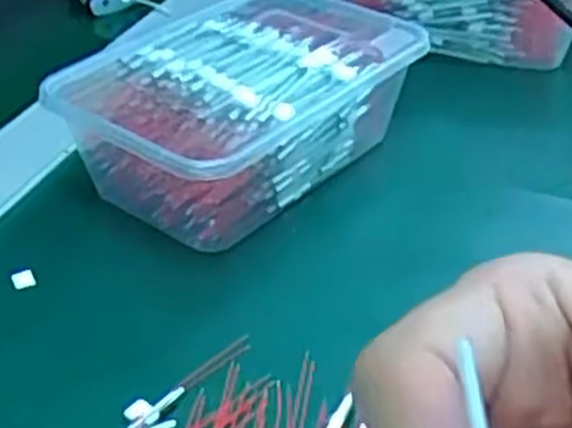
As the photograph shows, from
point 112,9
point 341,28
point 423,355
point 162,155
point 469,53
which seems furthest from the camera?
point 112,9

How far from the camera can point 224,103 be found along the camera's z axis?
386 millimetres

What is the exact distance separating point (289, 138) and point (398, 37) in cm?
9.6

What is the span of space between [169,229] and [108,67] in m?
0.085

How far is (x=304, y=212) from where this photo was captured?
42.3 centimetres

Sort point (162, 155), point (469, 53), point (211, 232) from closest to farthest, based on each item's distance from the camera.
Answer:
point (162, 155) → point (211, 232) → point (469, 53)

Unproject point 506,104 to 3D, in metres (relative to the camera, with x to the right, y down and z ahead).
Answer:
(0.126, -0.063, 0.506)

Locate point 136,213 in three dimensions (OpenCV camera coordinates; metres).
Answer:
(-0.069, 0.000, 0.408)

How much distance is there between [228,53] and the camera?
0.422m

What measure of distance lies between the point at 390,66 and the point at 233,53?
0.245 feet

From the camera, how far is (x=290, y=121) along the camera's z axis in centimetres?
37.8

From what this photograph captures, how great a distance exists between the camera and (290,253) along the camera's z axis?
1.333 feet

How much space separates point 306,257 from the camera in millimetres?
406

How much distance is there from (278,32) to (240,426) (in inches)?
8.33

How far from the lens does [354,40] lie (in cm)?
43.3

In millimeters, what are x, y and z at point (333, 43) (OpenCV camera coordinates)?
(23, -83, 428)

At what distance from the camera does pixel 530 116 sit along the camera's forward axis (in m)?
0.497

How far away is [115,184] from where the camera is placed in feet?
1.325

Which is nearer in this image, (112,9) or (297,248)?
(297,248)

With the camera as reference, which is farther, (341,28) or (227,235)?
(341,28)

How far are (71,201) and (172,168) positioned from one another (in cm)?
8.9

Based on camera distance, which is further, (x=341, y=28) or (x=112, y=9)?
(x=112, y=9)

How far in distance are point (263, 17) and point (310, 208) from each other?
0.354 feet
